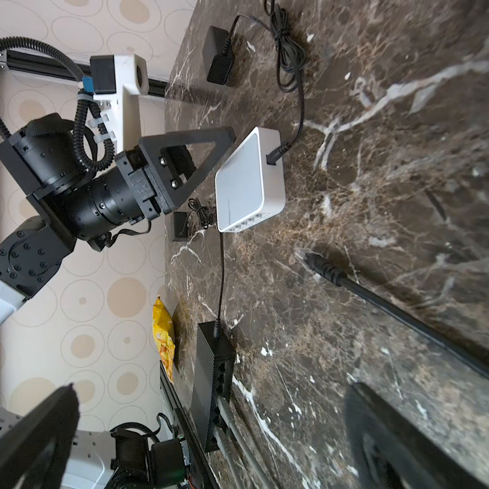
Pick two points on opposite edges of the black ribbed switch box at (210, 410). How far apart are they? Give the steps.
Actual size ≈ 14.4 cm
Opposite edges: (207, 452), (216, 338)
Apparent size = √((216 − 207)² + (452 − 338)²) = 114 px
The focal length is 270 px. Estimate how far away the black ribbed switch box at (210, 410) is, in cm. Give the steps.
Depth = focal length × actual size ÷ apparent size = 270 × 14.4 ÷ 114 = 34.1 cm
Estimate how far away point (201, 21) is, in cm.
44.3
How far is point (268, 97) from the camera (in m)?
0.26
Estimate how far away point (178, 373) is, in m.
0.59
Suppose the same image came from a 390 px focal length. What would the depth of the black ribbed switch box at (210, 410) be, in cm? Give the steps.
Depth = focal length × actual size ÷ apparent size = 390 × 14.4 ÷ 114 = 49.3 cm
